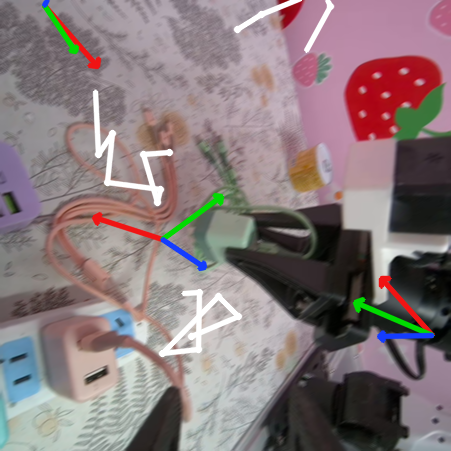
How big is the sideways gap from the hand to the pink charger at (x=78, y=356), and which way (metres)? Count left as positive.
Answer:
0.086
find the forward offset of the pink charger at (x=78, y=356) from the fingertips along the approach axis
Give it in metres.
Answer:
0.046
